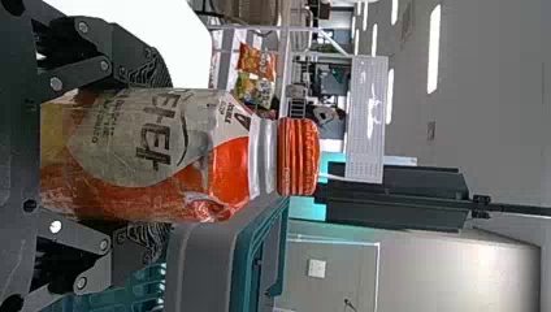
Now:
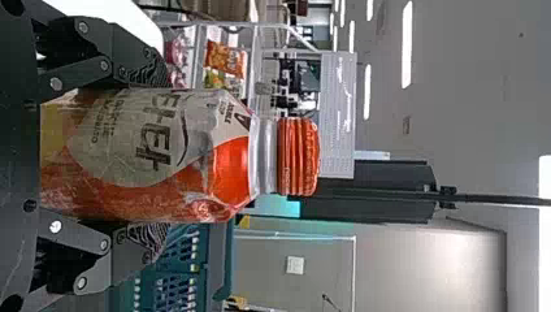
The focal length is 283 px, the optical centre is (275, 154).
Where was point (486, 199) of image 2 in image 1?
[523, 210]
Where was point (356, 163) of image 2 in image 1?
[385, 168]
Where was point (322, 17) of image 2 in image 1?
[344, 20]
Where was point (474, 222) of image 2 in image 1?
[505, 234]
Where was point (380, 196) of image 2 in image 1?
[409, 203]
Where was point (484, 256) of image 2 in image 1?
[516, 270]
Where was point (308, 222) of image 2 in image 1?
[333, 226]
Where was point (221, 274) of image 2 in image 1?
[274, 272]
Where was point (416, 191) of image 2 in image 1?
[447, 199]
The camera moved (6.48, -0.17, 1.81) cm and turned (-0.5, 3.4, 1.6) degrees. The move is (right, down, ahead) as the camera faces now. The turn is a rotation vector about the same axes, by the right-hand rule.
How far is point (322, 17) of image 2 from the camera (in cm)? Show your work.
In image 1: (344, 20)
Lens distortion: small
With the camera's turn undone = (344, 20) rotated by (0.5, -3.4, -1.6) degrees = (323, 17)
Parallax in x = 323 - 322 = 1 px, too small to triangulate
Estimated depth ~ 911.0 cm
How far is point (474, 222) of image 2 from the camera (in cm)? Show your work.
In image 1: (505, 234)
Lens distortion: small
With the camera's turn undone = (505, 234) rotated by (0.5, -3.4, -1.6) degrees = (480, 222)
Parallax in x = 480 - 474 = 6 px, too small to triangulate
Estimated depth ~ 242.7 cm
